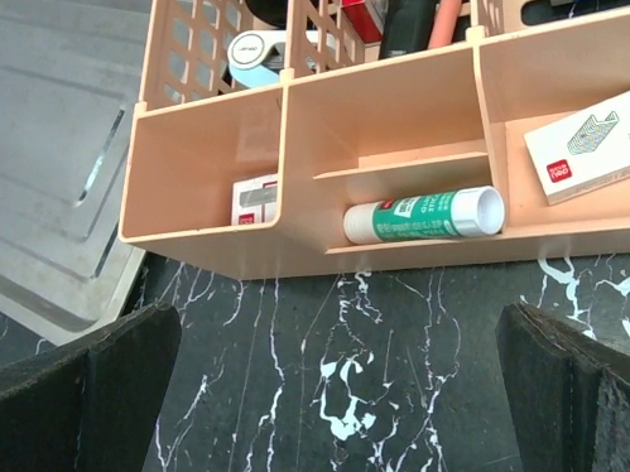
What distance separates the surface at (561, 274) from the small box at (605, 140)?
roughly 2.6 in
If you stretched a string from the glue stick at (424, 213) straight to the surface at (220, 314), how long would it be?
roughly 6.0 in
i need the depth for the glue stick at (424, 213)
roughly 8.9 in
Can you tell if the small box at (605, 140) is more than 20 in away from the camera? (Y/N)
N
